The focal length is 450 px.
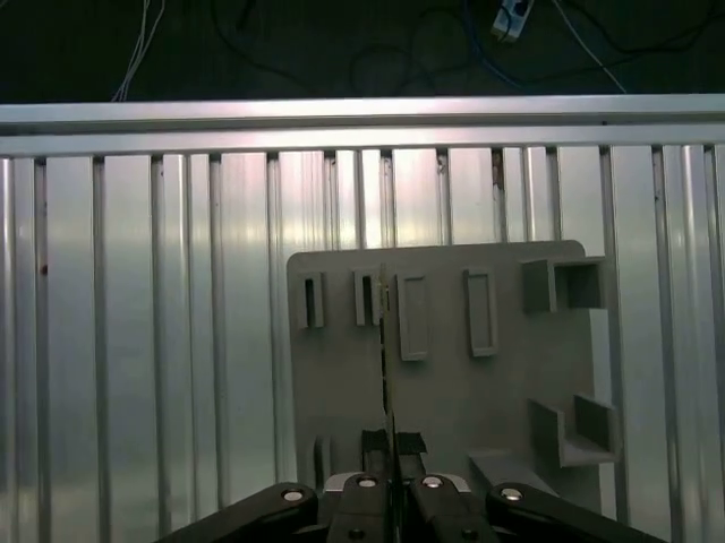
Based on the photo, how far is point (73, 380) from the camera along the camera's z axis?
0.982 ft

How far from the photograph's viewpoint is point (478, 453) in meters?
0.301

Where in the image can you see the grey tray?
(453, 396)

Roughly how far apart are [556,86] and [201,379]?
121.3 cm

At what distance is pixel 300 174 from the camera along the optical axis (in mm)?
312

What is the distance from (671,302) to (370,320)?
219mm

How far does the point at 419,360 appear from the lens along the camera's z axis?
30.1 centimetres

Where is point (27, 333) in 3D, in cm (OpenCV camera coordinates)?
(-22.5, 3.7, 29.9)

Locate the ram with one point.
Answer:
[387, 341]

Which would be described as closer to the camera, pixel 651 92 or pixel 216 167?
pixel 216 167

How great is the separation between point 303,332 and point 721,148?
0.329 metres

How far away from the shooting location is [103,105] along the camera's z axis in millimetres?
304

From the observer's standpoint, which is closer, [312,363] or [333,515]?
[333,515]

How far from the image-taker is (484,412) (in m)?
0.302

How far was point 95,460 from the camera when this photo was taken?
29.8 cm

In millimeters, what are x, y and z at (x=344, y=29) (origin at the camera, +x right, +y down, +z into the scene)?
(-40, -636, 1140)

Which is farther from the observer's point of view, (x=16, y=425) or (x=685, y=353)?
(x=685, y=353)

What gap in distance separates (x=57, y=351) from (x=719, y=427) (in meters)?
0.465

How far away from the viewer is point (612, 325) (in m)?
0.317
